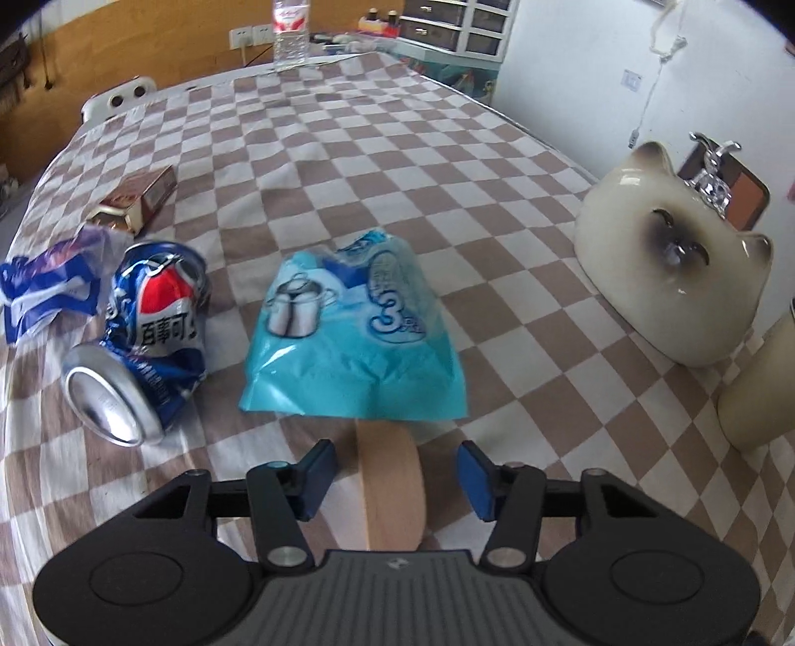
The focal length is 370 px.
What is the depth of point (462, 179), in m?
0.314
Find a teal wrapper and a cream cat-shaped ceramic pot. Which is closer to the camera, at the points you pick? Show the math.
Teal wrapper: pixel (352, 337), depth ≈ 15.0 cm
Cream cat-shaped ceramic pot: pixel (685, 277), depth ≈ 18.2 cm
Depths: 15.0 < 18.2
Answer: teal wrapper
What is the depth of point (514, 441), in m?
0.176
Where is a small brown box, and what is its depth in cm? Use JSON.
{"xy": [142, 194], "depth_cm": 22.8}
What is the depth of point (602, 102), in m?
0.700
